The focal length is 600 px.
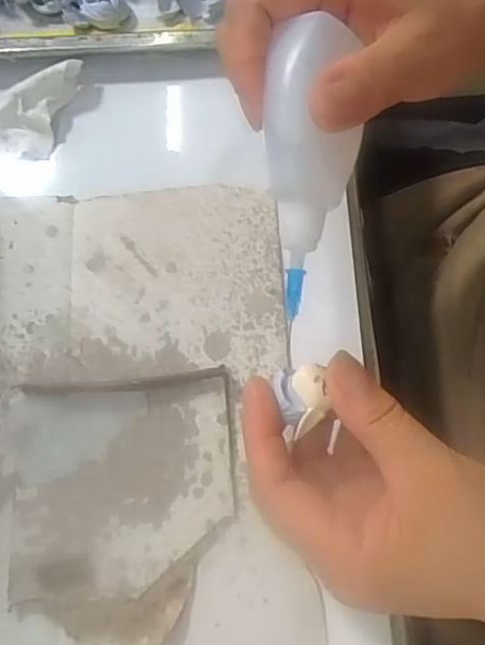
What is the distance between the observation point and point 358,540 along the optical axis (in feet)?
0.67

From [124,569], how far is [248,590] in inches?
2.19

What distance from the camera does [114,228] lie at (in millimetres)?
325

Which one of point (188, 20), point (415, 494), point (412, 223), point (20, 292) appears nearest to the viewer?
point (415, 494)

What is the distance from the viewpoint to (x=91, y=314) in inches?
12.31

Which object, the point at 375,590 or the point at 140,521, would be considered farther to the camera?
the point at 140,521

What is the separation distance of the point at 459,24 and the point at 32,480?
0.878 feet

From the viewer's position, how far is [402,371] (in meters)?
0.43

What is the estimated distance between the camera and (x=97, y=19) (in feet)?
1.16

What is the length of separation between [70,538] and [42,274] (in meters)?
0.13

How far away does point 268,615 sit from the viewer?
0.883 ft

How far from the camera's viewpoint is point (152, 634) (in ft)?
0.88

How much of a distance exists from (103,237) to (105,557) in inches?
6.22

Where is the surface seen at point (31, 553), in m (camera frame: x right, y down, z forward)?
(-0.094, 0.103, 0.281)

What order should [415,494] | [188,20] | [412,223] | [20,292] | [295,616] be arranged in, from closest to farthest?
[415,494]
[295,616]
[20,292]
[188,20]
[412,223]

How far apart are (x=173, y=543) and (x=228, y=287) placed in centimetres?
12.5

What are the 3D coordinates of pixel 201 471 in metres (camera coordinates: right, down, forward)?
(-0.019, 0.069, 0.285)

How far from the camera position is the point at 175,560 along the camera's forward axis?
0.28 m

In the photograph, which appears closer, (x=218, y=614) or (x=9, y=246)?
(x=218, y=614)

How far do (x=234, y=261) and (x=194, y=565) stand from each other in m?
0.15

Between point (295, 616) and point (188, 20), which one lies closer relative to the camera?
point (295, 616)

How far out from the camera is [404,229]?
44.1 centimetres

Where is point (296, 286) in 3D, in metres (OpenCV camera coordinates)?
(0.019, -0.013, 0.208)
